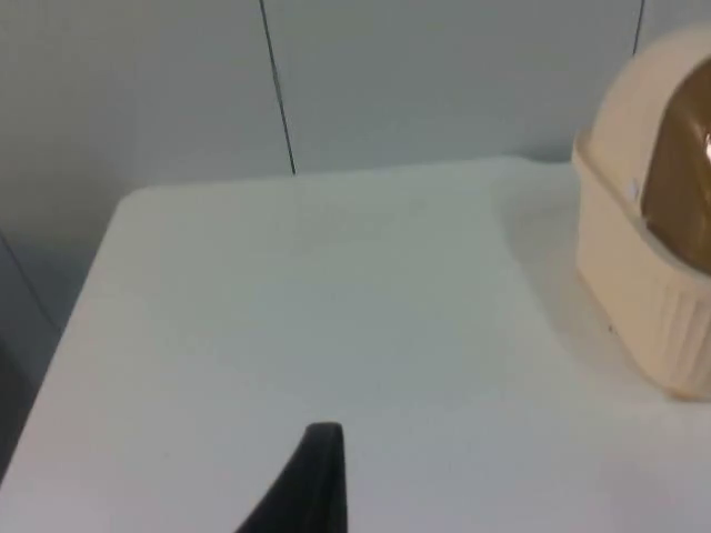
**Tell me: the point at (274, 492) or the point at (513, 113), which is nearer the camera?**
the point at (274, 492)

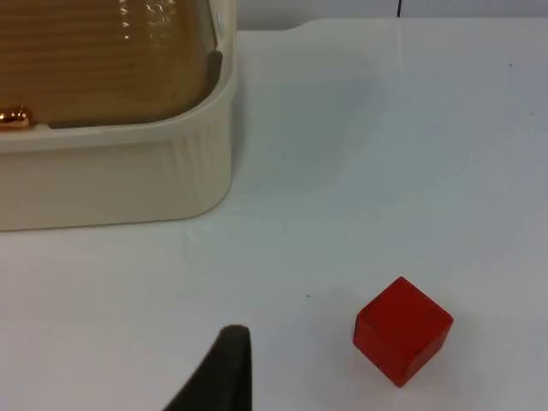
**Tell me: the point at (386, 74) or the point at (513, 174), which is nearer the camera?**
the point at (513, 174)

